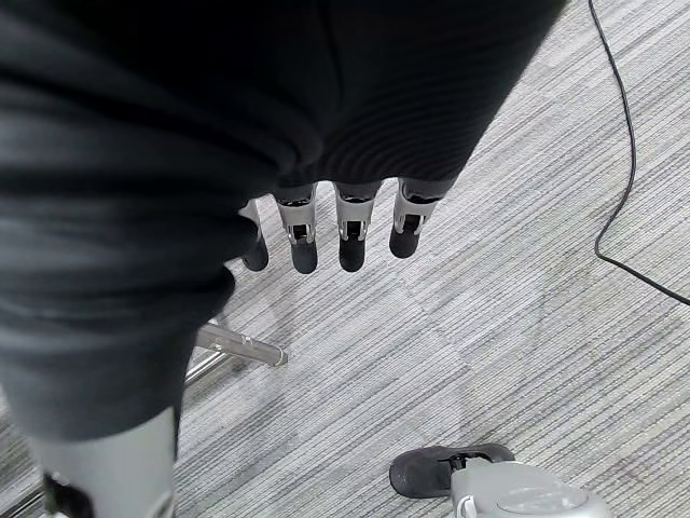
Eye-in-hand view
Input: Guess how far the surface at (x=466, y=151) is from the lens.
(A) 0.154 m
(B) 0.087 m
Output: (B) 0.087 m
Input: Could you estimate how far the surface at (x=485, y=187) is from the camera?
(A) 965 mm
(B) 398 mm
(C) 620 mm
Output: (C) 620 mm
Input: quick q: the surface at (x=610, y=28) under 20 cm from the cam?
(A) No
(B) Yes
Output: (A) No
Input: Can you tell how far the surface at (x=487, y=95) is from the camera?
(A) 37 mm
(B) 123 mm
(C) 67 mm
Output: (C) 67 mm
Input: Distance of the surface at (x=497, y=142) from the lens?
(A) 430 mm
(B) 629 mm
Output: (B) 629 mm
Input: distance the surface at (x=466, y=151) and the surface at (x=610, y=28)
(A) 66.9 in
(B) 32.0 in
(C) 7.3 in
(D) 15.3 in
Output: (B) 32.0 in
